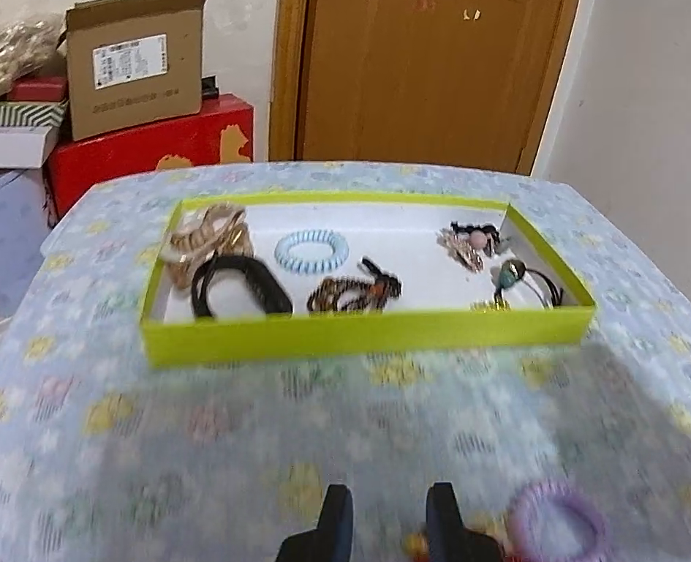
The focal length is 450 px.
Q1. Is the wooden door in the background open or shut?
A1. The wooden door looks shut.

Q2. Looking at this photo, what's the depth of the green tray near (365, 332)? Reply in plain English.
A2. I'd say 24.0 centimetres.

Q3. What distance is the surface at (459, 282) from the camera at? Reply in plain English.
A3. 31.7 centimetres.

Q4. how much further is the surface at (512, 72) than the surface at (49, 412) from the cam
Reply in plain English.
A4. Roughly 98.1 centimetres farther from the camera.

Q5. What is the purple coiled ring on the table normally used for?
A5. Tying back hair

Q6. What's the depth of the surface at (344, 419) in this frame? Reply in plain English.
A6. Its depth is about 21.3 centimetres.

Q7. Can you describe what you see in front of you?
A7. A shallow box with a yellow-green rim holds bracelets and hair ties on a table with a floral cloth, with a purple coiled ring nearby, and boxes and a wooden door behind.

